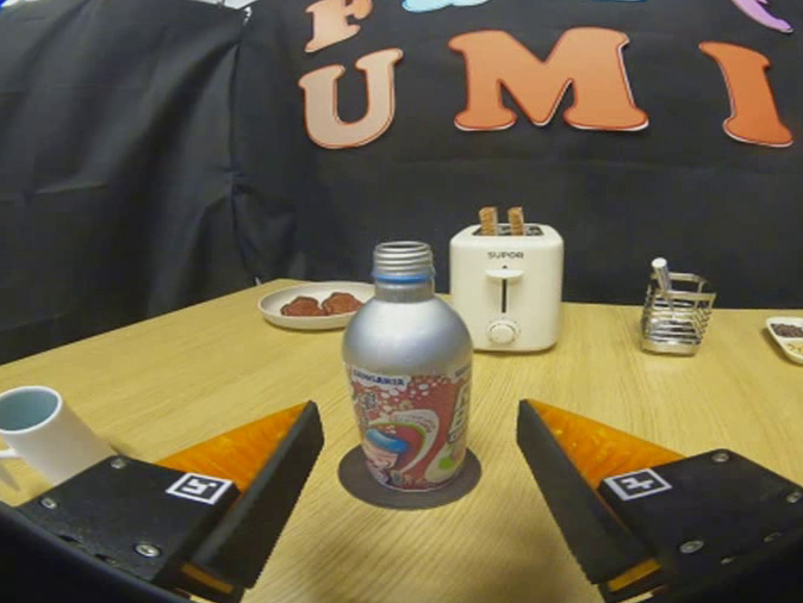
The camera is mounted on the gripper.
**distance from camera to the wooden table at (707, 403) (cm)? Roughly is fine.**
27

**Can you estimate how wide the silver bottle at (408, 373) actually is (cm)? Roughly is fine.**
7

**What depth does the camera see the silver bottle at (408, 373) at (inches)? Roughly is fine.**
7

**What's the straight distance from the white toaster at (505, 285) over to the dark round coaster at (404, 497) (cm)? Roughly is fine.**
28

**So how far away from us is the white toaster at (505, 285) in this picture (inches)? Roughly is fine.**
17

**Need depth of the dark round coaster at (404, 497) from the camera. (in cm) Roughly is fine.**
21

